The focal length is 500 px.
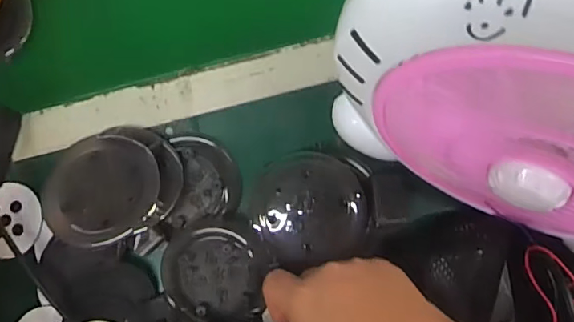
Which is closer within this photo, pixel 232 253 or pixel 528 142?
pixel 528 142

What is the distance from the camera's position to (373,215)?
39.7cm

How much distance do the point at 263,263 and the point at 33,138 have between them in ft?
0.744

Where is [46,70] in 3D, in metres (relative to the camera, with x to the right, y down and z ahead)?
(-0.224, -0.085, 0.470)

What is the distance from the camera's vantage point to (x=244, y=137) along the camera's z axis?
425mm

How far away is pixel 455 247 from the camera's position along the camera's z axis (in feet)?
1.172

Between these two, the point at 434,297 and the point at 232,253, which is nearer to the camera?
the point at 434,297

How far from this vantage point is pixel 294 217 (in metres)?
0.391

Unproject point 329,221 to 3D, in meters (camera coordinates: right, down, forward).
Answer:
(0.032, 0.047, 0.389)

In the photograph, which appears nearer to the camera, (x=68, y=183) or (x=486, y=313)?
(x=486, y=313)

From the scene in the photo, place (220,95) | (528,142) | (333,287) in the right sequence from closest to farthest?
(528,142) → (333,287) → (220,95)

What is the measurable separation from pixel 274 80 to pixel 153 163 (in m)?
0.123

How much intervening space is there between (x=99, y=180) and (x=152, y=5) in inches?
8.35

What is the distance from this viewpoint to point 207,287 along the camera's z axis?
0.399m

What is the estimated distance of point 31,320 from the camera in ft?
1.356

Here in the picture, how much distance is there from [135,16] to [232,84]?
0.492ft

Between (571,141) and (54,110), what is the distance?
15.33 inches

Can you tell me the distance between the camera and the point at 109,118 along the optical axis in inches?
17.09

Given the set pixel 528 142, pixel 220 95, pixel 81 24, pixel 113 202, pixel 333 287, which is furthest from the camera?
pixel 81 24

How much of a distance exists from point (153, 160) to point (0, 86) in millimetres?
174

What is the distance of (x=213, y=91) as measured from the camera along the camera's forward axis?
432mm

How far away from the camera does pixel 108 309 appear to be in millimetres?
404

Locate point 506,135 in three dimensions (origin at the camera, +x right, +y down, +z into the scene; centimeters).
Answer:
(11.3, -1.3, 26.0)
